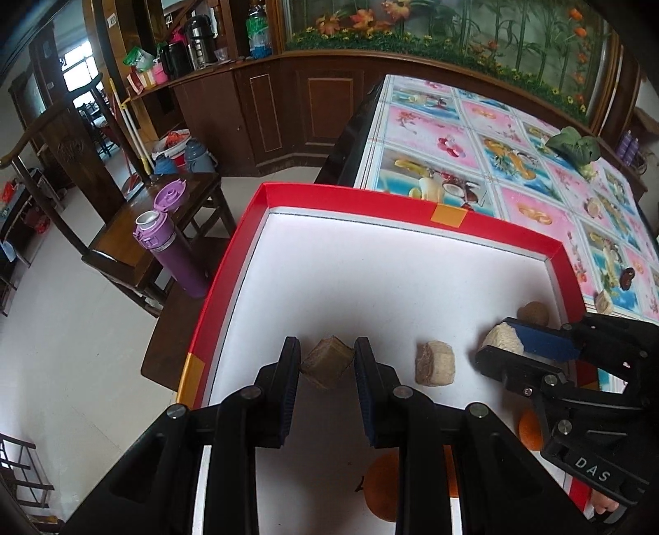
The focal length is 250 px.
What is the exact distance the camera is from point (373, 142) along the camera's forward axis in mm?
249

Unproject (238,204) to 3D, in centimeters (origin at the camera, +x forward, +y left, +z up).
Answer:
(130.2, 49.0, 40.6)

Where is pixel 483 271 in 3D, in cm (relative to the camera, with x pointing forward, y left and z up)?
(16.4, -11.6, 0.5)

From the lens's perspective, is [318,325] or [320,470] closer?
[320,470]

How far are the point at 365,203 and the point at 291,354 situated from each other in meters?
0.115

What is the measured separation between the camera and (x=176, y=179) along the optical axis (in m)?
0.706

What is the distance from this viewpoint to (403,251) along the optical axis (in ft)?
0.556

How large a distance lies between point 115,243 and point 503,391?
89.7 cm

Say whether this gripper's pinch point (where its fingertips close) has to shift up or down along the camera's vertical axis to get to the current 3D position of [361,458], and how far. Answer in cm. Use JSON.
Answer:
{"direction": "down", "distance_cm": 5.4}

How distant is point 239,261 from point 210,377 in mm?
69

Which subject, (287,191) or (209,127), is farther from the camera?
(209,127)

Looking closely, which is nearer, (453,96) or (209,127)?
(453,96)

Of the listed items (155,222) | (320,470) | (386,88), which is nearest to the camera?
(320,470)

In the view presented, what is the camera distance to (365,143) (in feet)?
0.822

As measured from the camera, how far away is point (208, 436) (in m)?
0.063

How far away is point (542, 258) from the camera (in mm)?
170

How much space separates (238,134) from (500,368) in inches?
58.70

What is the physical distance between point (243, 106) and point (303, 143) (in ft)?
1.438

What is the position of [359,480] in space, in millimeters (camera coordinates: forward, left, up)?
(95, -16, -100)

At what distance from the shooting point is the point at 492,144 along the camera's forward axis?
0.947 feet

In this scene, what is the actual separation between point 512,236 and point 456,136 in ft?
0.713

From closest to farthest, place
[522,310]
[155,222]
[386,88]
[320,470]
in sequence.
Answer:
[320,470]
[522,310]
[155,222]
[386,88]

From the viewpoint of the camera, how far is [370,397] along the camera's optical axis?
0.079 meters

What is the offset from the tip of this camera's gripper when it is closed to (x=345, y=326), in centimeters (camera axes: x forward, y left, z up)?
(1.0, -1.1, 0.8)

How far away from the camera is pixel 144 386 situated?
0.785m

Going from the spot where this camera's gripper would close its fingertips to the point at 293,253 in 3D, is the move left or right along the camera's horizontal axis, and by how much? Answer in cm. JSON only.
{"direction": "left", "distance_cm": 2.2}

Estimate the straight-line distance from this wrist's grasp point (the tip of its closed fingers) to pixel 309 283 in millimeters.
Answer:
41
